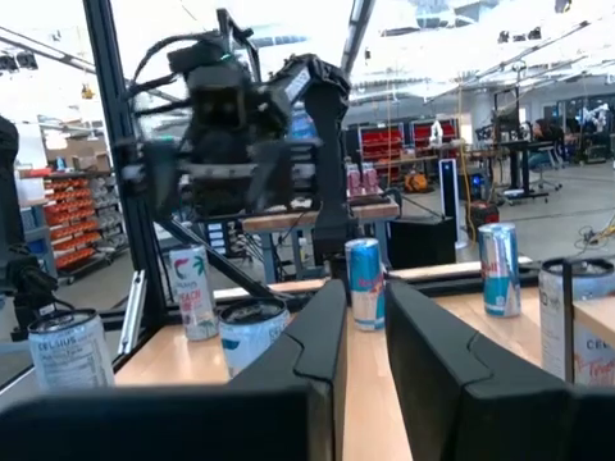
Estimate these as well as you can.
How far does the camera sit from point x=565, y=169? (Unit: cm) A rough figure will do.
approx. 521 centimeters
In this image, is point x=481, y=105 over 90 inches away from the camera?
yes
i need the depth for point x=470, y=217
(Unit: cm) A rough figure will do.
approx. 397 centimeters
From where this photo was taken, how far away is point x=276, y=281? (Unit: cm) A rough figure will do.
approx. 220 centimeters
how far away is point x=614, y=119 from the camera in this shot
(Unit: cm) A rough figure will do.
approx. 486 centimeters
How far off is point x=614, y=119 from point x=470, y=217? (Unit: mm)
approx. 2607 millimeters
